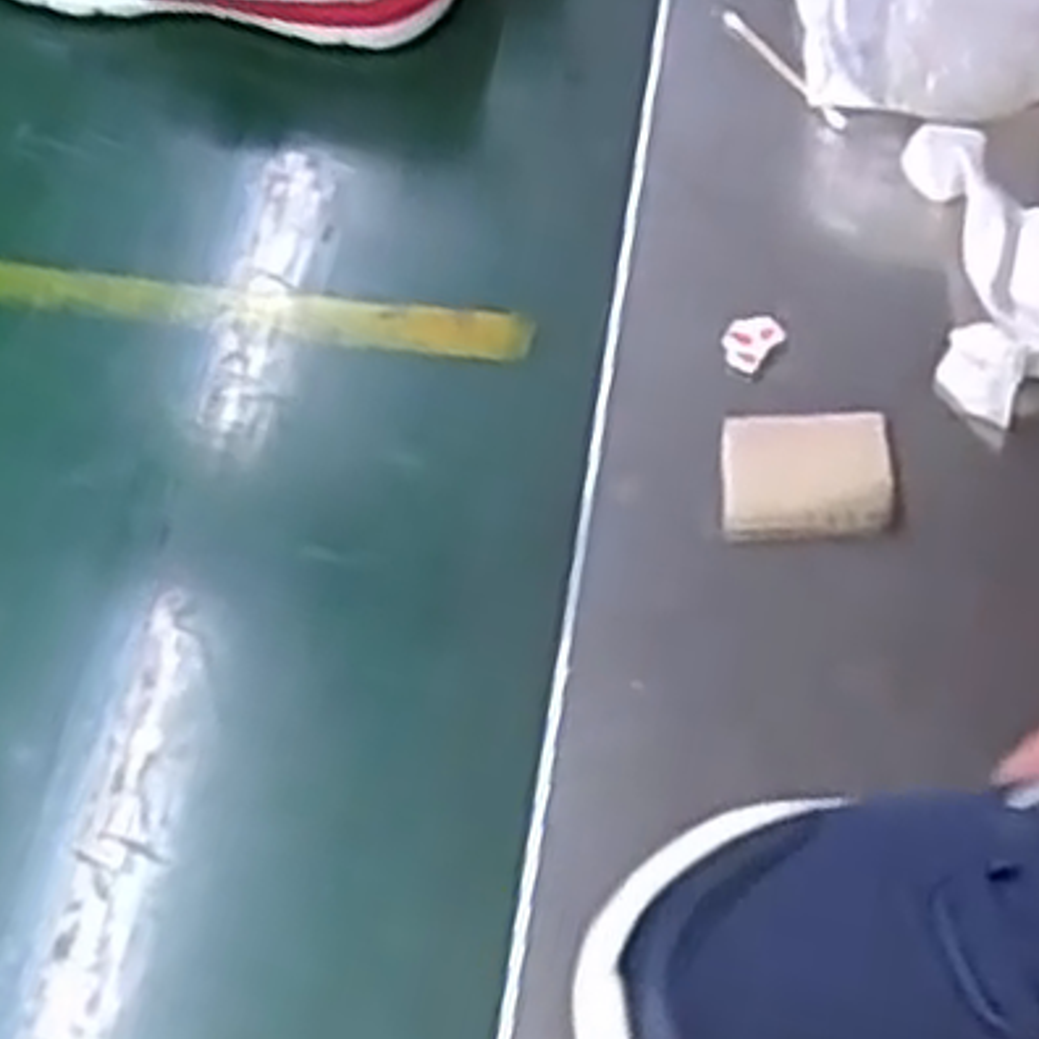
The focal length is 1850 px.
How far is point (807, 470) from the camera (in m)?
0.60
